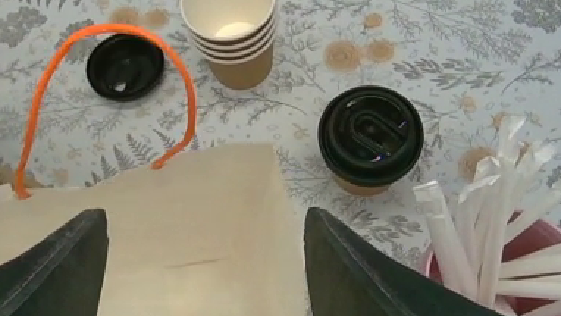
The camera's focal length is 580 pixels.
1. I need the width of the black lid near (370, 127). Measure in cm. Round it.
Maybe 9 centimeters.
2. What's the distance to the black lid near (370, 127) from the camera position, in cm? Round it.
I'd say 49 centimeters.
